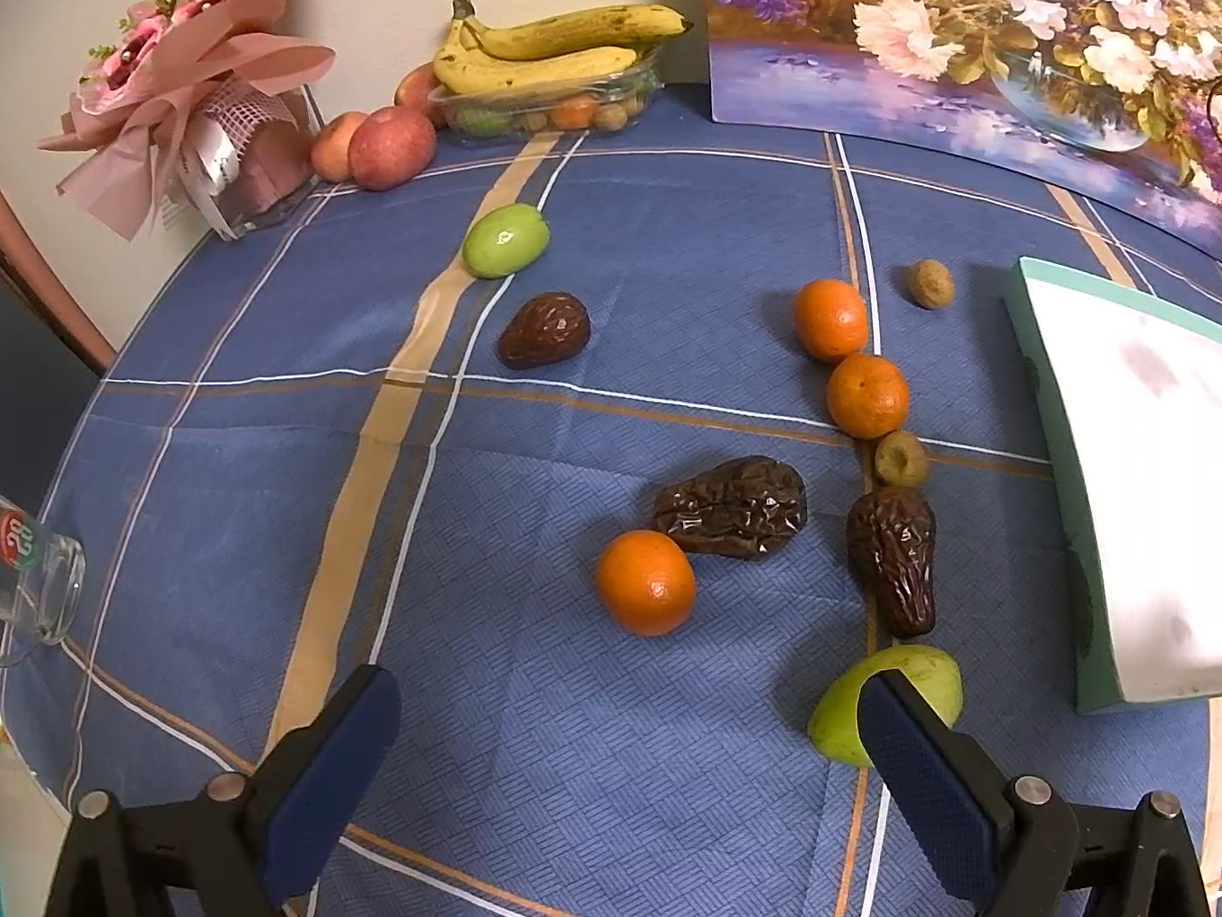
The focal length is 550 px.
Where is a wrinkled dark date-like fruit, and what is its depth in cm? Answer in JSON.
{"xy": [742, 509], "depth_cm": 18.4}
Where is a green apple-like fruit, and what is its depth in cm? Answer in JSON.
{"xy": [831, 728], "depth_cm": 15.0}
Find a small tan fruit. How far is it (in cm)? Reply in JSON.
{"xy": [931, 286], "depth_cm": 23.4}
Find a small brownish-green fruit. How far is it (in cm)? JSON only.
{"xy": [901, 464], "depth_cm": 19.4}
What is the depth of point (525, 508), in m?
0.223
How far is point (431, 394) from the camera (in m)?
0.257
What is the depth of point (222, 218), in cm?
34.8
